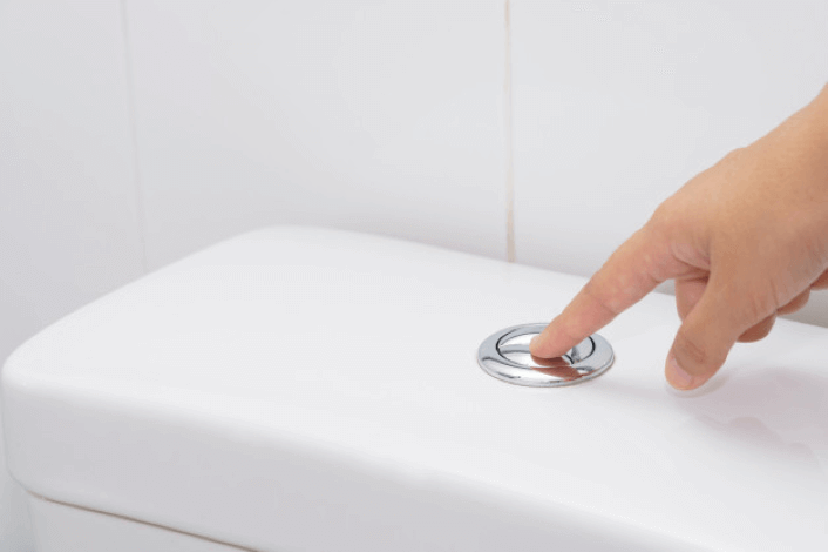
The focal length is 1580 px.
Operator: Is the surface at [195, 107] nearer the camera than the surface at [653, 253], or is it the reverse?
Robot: the surface at [653, 253]
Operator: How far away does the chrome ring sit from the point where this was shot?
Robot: 749 millimetres
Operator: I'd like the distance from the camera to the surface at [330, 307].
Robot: 815 millimetres
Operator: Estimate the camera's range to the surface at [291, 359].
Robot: 756 millimetres
